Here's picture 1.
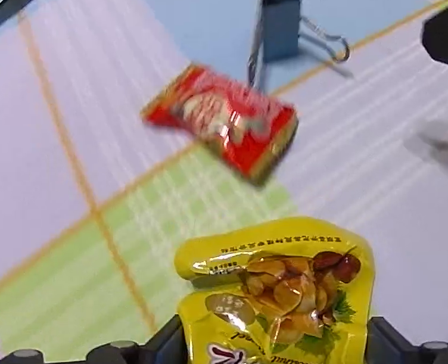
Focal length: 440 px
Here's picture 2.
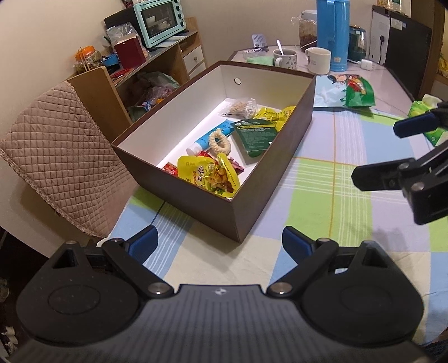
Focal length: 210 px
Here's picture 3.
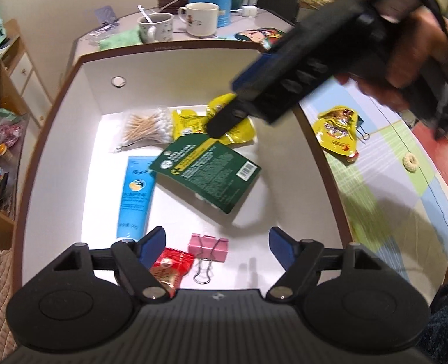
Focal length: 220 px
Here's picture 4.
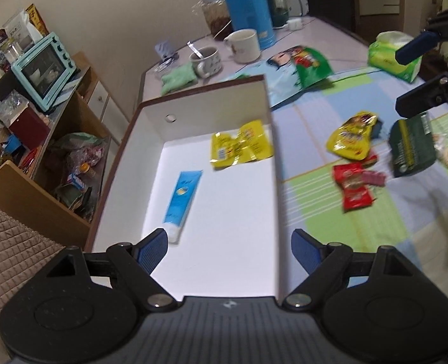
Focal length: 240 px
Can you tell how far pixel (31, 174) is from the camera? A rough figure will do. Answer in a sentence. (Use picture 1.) Looking through the camera, pixel (31, 174) is about 8 inches away.
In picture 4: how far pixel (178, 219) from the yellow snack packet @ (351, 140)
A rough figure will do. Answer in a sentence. Pixel (178, 219) and the yellow snack packet @ (351, 140) are 13 inches apart.
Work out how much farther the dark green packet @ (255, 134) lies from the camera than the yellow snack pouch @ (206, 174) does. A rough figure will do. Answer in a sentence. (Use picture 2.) From the viewpoint, the dark green packet @ (255, 134) is farther than the yellow snack pouch @ (206, 174) by approximately 2 inches.
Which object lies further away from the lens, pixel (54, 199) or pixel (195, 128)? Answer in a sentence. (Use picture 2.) Looking at pixel (54, 199) and pixel (195, 128), the one further back is pixel (54, 199).
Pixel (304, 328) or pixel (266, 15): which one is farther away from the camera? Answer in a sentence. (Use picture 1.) For pixel (304, 328) versus pixel (266, 15), the deeper object is pixel (266, 15).
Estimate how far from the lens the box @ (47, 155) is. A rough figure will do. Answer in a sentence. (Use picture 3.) The camera sees the box @ (47, 155) at a depth of 6 inches.
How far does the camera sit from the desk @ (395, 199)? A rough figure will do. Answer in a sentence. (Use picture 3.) The estimated depth of the desk @ (395, 199) from the camera is 11 inches.
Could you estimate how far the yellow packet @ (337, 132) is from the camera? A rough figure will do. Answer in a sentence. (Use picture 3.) The yellow packet @ (337, 132) appears at a camera distance of 12 inches.
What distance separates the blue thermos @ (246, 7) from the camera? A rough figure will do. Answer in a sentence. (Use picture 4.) Relative to the camera, the blue thermos @ (246, 7) sits at a depth of 21 inches.
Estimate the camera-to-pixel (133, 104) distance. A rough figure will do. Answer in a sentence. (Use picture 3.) From the lens, pixel (133, 104) is about 12 inches away.
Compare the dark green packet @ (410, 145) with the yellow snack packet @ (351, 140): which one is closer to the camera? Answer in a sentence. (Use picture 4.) Comparing the dark green packet @ (410, 145) with the yellow snack packet @ (351, 140), the nearer to the camera is the dark green packet.
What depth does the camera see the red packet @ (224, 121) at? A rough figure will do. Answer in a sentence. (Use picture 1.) From the lens, the red packet @ (224, 121) is about 7 inches away.
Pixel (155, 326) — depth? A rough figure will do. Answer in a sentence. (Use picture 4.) Measured from the camera, pixel (155, 326) is 2 inches away.
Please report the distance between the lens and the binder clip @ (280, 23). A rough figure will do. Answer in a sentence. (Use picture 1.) The binder clip @ (280, 23) lies at roughly 8 inches from the camera.
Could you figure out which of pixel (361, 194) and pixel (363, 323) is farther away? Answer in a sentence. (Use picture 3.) Looking at pixel (361, 194) and pixel (363, 323), the one further back is pixel (361, 194).
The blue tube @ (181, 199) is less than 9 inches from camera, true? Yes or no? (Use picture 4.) no
